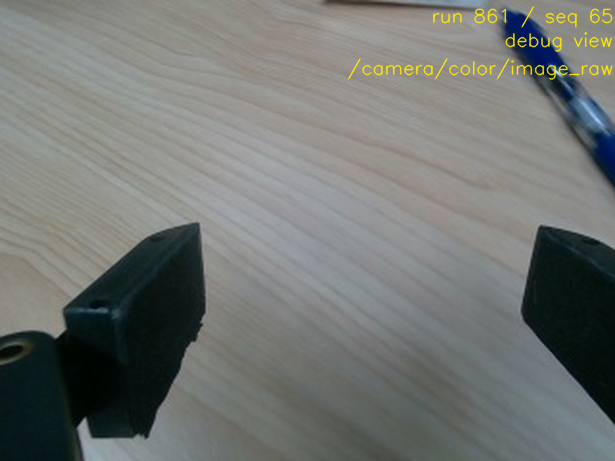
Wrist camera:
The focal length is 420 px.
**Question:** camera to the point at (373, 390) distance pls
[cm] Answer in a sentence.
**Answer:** The distance from the camera to the point at (373, 390) is 12.0 cm.

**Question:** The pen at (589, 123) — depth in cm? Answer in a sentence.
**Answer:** Looking through the camera, the pen at (589, 123) is about 15.9 cm away.

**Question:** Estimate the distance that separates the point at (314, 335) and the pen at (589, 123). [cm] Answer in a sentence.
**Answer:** The 3D distance between the point at (314, 335) and the pen at (589, 123) comes to 13.5 cm.

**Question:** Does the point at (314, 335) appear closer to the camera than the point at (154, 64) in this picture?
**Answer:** yes

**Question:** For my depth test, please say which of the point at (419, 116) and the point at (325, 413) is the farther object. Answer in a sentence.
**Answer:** Comparing the point at (419, 116) with the point at (325, 413), the object at greater depth is the point at (419, 116).

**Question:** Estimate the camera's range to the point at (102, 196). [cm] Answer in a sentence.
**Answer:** The distance between the lens and the point at (102, 196) is 16.6 cm.

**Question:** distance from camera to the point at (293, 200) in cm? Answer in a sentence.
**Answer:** In this image, the depth of the point at (293, 200) is roughly 15.9 cm.

